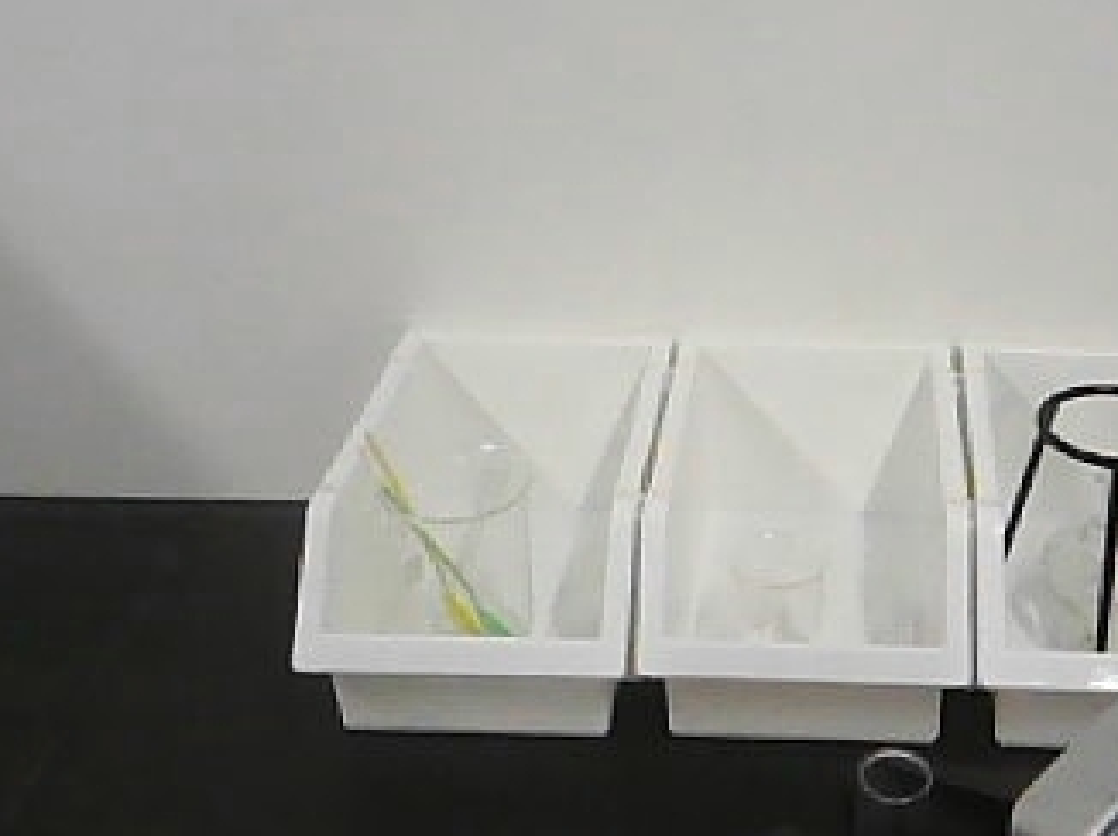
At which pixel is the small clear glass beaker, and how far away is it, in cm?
(780, 573), 92.7 cm
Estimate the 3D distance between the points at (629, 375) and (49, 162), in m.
0.343
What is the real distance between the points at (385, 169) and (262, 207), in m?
0.075
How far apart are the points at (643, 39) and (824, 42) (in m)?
0.096
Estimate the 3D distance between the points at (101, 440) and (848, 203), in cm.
47.2
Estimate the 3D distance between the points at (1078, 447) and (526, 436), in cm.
31.6
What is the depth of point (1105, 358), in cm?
94.1
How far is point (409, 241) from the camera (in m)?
0.940
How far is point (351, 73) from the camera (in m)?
0.901
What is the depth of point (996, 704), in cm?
79.3
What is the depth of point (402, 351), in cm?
96.1
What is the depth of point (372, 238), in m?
0.942
